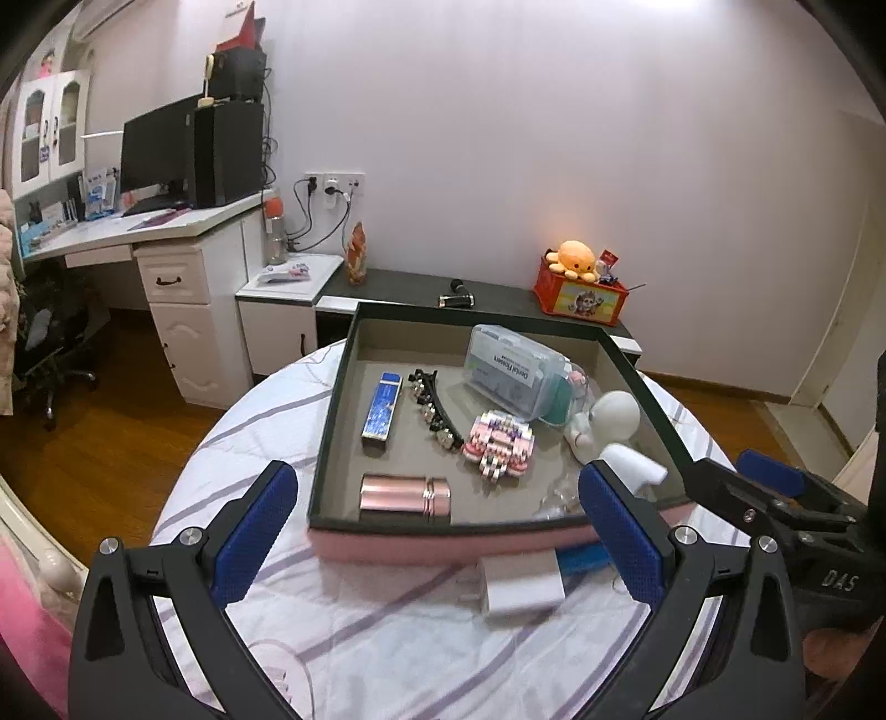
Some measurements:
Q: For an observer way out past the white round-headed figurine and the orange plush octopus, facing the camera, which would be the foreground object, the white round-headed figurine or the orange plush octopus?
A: the orange plush octopus
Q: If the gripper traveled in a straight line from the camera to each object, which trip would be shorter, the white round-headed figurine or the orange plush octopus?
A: the white round-headed figurine
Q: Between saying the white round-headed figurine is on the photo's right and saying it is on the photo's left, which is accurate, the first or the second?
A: the first
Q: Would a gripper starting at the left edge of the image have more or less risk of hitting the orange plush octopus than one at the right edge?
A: less
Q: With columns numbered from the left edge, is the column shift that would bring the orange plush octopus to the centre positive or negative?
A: negative
